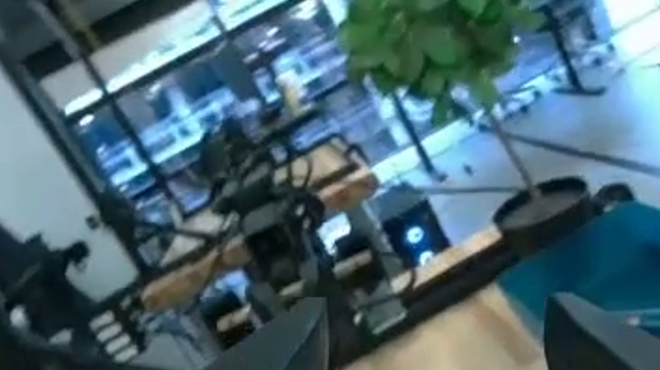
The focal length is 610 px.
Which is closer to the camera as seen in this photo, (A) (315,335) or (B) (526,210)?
(A) (315,335)

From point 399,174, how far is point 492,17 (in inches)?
158.82

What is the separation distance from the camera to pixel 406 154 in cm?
462.1

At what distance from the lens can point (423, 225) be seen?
8.373 feet

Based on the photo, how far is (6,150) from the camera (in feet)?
8.220

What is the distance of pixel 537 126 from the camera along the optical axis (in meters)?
4.478

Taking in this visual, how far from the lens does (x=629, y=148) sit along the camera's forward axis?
3.224m

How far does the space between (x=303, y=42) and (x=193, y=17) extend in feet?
2.688

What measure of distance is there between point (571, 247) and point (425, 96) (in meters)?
0.241

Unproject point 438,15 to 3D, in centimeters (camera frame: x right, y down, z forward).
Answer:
(10.4, -16.0, 58.1)

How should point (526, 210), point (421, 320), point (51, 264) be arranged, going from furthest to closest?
point (51, 264), point (421, 320), point (526, 210)

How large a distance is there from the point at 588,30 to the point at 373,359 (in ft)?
15.029

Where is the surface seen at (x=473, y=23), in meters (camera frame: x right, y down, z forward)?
(0.140, -0.156, 0.586)

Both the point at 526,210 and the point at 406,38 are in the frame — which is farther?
the point at 526,210

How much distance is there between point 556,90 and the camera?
5.023 m

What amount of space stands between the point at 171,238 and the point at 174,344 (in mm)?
442

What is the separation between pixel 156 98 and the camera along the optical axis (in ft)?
14.755

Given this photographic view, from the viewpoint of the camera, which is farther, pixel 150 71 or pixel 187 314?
pixel 150 71

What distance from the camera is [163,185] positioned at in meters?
2.883

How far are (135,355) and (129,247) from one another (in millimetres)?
355

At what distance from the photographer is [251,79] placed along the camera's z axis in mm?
3506

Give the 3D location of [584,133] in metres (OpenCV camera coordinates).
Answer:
(1.646, -0.335, 3.811)

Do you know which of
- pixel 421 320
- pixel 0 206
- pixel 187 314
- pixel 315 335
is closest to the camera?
pixel 315 335
